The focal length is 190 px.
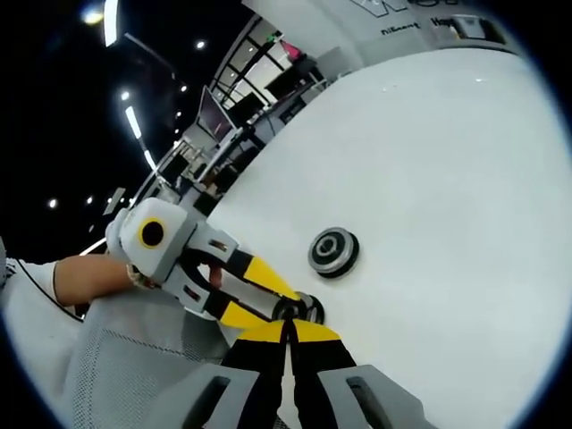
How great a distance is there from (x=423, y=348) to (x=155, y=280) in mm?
227

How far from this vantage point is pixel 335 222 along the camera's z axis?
0.191 metres

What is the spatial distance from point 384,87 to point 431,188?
1.343 feet

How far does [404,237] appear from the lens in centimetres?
12.9

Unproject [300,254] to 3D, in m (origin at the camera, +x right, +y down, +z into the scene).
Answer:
(0.013, 0.028, 0.197)

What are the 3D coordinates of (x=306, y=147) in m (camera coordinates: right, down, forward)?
(0.039, -0.172, 0.382)

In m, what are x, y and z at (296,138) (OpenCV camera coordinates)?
(0.022, -0.240, 0.473)

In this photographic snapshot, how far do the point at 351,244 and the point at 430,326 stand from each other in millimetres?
87

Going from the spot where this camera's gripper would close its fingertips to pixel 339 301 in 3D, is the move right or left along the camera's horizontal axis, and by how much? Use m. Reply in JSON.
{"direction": "right", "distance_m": 0.036}

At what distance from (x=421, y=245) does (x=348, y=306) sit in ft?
0.236

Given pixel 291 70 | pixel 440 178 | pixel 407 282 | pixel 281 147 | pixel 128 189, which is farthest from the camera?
pixel 128 189

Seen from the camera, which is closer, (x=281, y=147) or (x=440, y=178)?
(x=440, y=178)

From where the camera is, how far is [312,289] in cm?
16.0

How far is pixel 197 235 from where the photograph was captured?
179mm

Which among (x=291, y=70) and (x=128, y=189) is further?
(x=128, y=189)

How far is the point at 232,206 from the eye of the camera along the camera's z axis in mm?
458

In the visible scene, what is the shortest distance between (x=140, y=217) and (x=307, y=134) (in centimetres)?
42.2

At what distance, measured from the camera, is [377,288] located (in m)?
0.121

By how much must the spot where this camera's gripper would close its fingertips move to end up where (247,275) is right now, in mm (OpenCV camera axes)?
(-37, -23, 19)

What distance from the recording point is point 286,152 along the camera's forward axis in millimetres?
450

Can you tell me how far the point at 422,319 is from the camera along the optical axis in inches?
3.36

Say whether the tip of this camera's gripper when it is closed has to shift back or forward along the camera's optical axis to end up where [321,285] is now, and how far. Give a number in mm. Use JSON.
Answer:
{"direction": "forward", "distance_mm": 31}

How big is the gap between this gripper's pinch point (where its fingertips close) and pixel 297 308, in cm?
0.8

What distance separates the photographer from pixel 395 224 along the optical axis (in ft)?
0.462

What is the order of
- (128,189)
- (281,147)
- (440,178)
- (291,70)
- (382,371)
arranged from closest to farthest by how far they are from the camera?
(382,371), (440,178), (281,147), (291,70), (128,189)

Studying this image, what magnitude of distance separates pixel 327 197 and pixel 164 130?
5143 mm

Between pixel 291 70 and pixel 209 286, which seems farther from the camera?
pixel 291 70
